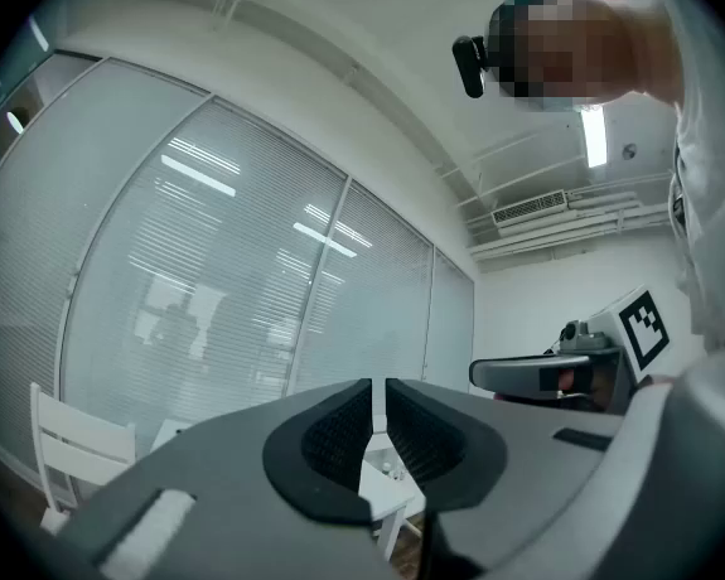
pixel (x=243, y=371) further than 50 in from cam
no
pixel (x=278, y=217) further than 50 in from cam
no
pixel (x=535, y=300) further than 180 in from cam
no
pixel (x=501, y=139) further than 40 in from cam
yes
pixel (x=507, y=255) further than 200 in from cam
no
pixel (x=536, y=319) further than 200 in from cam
no
